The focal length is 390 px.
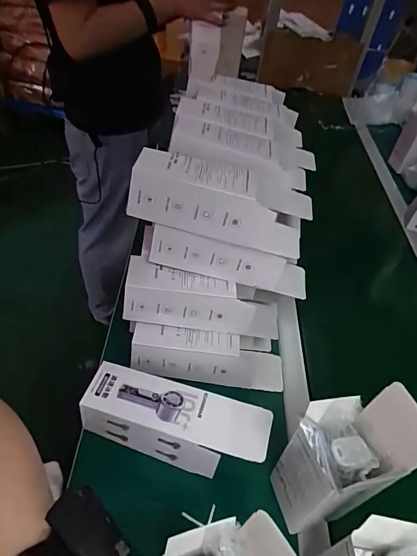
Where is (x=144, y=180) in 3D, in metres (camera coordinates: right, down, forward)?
(-0.081, -0.124, 0.498)

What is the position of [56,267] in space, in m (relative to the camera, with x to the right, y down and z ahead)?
(-0.769, -0.054, 1.998)

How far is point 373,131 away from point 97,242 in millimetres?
1034

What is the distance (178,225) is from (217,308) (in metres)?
0.14

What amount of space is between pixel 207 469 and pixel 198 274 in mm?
267

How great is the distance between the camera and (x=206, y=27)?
2.982ft

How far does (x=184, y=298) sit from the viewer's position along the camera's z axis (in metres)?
0.57

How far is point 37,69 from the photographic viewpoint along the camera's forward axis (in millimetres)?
2092

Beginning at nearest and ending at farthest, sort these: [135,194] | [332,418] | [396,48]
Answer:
[332,418]
[135,194]
[396,48]

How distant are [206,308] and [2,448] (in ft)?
1.03

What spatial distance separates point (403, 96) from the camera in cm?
140.2

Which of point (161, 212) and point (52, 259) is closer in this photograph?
point (161, 212)

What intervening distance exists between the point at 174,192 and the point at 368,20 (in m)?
1.10

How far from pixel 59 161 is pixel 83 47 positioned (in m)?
1.28

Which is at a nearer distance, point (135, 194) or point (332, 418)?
point (332, 418)

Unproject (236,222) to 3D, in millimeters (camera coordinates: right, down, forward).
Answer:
(38, -74, 526)

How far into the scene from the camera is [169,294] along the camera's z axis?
1.847 ft

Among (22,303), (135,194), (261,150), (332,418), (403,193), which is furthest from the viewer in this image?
(22,303)

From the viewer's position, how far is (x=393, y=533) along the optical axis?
35.4 cm

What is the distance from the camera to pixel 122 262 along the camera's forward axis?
49.50 inches

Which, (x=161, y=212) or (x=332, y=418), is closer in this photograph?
(x=332, y=418)

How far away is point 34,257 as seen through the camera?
1.97 meters

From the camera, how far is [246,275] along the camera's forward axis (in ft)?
1.90
